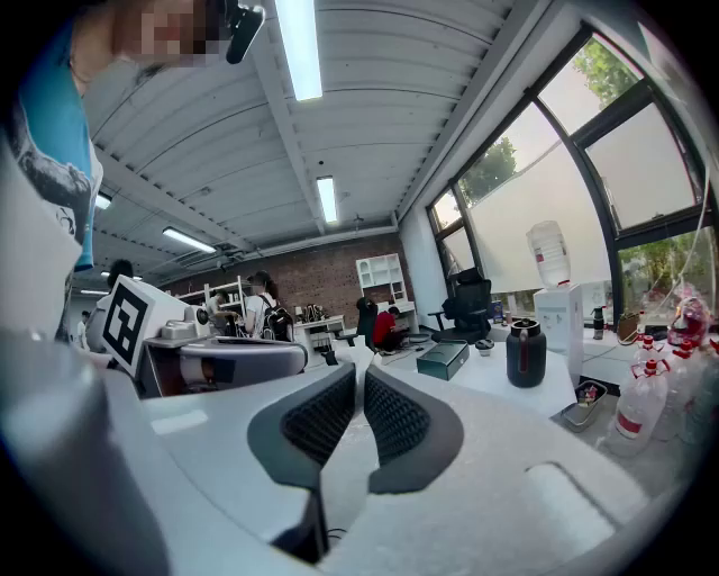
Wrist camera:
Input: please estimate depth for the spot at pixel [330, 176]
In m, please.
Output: 1.80
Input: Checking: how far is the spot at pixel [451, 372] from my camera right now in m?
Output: 0.57
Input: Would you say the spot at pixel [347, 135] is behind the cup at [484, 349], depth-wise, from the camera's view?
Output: yes
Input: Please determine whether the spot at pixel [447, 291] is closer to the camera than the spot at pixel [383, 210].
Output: yes
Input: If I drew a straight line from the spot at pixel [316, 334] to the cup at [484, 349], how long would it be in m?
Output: 3.50
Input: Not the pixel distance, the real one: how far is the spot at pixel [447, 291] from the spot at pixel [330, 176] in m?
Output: 2.72
